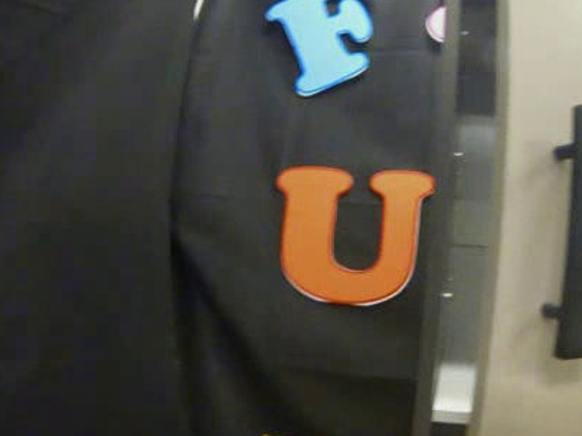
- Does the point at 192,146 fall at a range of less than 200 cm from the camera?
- yes
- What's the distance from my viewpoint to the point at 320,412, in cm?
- roughly 82.7 cm
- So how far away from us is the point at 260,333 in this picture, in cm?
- roughly 87.8 cm
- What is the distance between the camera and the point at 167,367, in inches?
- roughly 36.4 in
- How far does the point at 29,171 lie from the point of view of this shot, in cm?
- roughly 73.0 cm
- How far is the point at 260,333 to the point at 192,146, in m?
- roughly 0.462 m
